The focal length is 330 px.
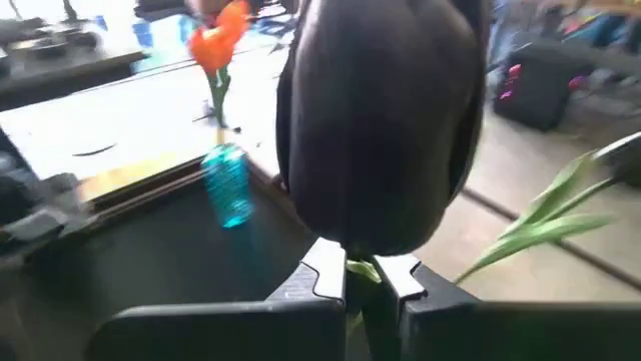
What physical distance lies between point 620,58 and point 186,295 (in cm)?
295.3

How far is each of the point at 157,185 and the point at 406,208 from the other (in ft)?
2.100

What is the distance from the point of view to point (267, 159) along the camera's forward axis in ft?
2.235

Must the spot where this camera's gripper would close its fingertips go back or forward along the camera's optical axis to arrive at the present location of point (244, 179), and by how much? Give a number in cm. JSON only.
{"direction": "forward", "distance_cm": 43.6}

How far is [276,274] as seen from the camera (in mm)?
482

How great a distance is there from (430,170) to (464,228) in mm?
1804

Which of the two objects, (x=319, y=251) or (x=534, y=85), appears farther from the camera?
(x=534, y=85)

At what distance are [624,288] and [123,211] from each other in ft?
6.319

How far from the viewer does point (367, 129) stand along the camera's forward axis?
0.074 meters

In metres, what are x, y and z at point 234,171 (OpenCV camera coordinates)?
(-0.147, -0.014, 0.517)

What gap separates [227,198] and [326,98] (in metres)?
0.488

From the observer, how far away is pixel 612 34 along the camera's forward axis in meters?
2.309

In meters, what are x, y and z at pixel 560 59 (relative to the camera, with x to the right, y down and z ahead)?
(1.591, -0.827, 2.203)

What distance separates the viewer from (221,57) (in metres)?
0.355

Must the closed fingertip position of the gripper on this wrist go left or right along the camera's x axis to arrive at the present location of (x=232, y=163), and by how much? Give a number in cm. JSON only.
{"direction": "left", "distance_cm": 15.9}

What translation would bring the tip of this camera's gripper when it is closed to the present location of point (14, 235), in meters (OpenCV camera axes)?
(-0.240, 0.021, 0.127)

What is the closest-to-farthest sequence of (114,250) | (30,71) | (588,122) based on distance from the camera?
(114,250)
(30,71)
(588,122)

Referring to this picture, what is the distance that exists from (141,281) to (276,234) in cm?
20.9

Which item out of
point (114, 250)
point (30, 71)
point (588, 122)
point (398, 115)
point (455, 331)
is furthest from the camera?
point (588, 122)

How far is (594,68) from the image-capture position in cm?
216.8

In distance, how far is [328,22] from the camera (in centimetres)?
6.8

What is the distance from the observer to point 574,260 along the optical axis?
154.9 centimetres

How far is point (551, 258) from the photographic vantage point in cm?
156.2

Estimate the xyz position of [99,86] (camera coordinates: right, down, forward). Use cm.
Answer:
(-58.2, -24.0, 82.4)

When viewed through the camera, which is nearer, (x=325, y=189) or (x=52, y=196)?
(x=325, y=189)

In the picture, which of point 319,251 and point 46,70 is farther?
point 46,70

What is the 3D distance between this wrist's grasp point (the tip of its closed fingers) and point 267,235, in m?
0.454
